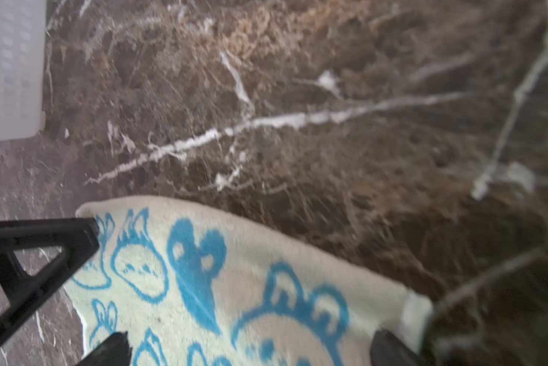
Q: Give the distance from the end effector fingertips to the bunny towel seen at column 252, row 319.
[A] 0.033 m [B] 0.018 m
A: A
